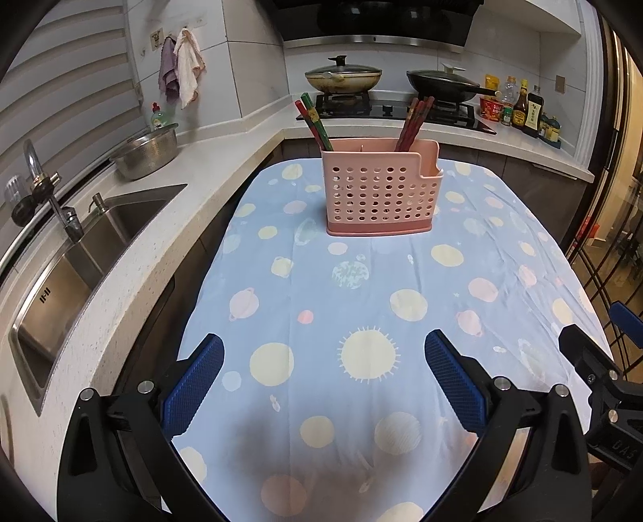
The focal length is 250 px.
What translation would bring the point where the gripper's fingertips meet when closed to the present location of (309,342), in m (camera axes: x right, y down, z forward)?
(-0.014, 0.061, 0.146)

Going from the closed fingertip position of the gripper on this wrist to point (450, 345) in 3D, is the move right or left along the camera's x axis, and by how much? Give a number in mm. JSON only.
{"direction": "right", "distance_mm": 55}

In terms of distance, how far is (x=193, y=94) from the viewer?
0.611 meters

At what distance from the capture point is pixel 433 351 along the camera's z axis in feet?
0.332

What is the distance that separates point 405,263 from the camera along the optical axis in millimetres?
352

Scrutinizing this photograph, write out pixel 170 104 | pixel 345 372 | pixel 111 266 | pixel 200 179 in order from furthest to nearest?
pixel 170 104 → pixel 200 179 → pixel 111 266 → pixel 345 372

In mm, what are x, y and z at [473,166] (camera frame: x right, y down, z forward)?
(420, -262, 558)

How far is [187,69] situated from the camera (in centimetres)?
54.7

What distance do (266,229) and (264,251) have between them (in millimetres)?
54

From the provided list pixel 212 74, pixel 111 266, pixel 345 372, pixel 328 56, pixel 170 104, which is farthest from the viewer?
pixel 328 56

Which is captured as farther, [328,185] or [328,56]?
[328,56]

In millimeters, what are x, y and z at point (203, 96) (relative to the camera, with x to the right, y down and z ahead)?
(-427, -588, 666)

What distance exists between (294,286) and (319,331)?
78 mm

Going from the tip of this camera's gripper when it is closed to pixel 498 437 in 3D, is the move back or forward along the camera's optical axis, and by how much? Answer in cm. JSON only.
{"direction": "back", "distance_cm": 9.0}

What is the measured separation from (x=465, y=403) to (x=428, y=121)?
90.4 centimetres

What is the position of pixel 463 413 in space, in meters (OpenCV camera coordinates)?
(0.052, 0.056, 0.067)

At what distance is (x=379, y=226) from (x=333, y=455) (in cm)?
33.0

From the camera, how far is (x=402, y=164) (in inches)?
12.27

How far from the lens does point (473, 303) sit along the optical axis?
29.0 cm

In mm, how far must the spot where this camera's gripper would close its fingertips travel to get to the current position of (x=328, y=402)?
147

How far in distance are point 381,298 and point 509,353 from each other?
7.56 inches

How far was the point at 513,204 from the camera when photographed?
45.4cm

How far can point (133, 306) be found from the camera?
260 mm

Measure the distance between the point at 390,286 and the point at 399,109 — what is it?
2.652 feet

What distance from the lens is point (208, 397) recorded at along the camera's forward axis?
230 mm

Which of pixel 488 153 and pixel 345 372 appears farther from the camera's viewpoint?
pixel 488 153

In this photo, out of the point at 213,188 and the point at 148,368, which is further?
the point at 213,188
